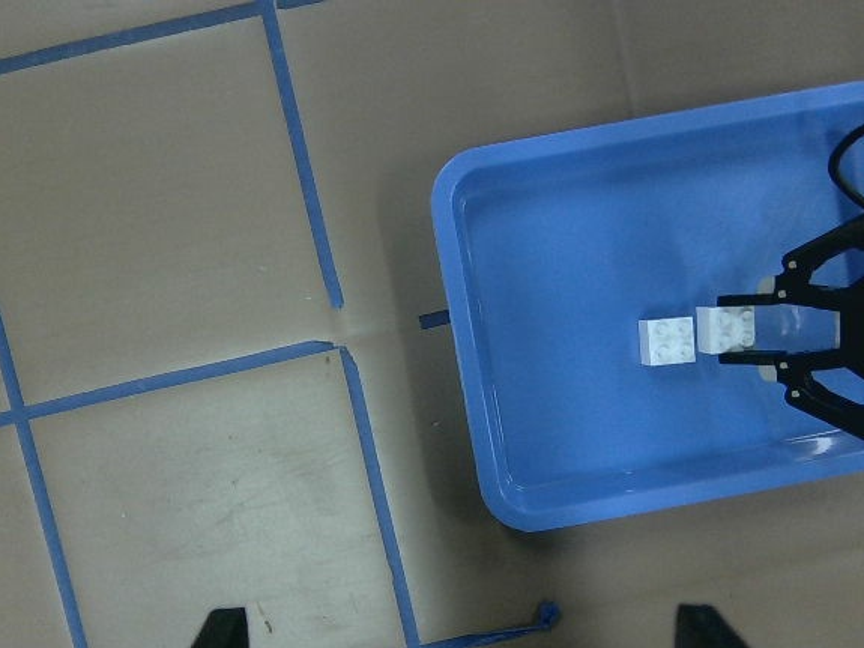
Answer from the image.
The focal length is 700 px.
Would the hand remain short of the blue tray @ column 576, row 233 following a 60 cm forward move along its axis? Reply YES or NO. -> NO
am i left of the blue tray
Reply YES or NO. -> YES
